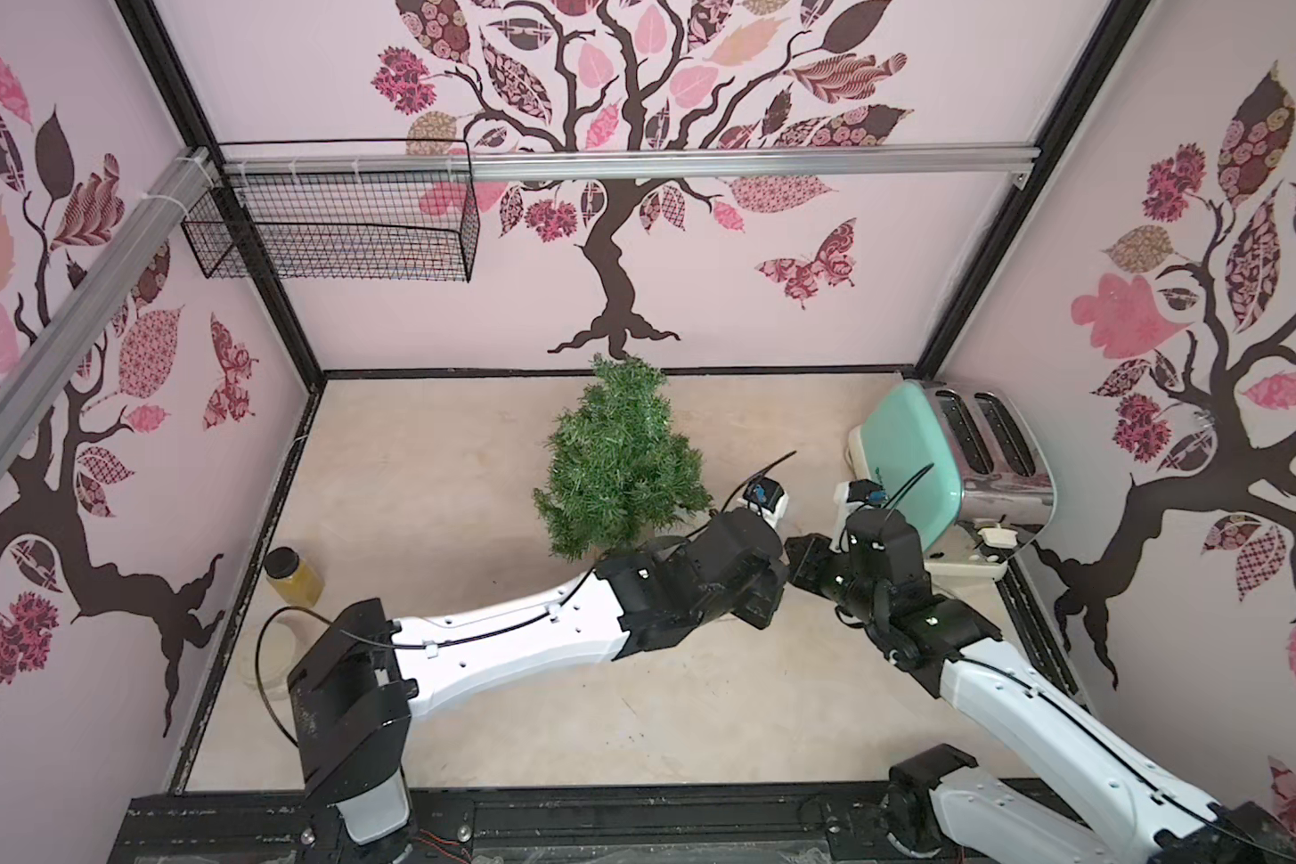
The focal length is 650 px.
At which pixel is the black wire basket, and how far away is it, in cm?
(434, 231), 83.9 cm
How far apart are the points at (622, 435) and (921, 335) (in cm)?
81.5
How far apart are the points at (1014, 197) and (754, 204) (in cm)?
38.8
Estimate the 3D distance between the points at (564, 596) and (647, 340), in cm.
80.7
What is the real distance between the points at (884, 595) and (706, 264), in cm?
68.0
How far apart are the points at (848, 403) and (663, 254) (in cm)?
44.1
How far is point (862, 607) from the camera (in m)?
0.67
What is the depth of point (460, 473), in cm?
109.3
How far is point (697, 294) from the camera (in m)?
1.18
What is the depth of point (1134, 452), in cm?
81.1
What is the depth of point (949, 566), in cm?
95.3
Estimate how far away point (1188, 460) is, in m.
0.74
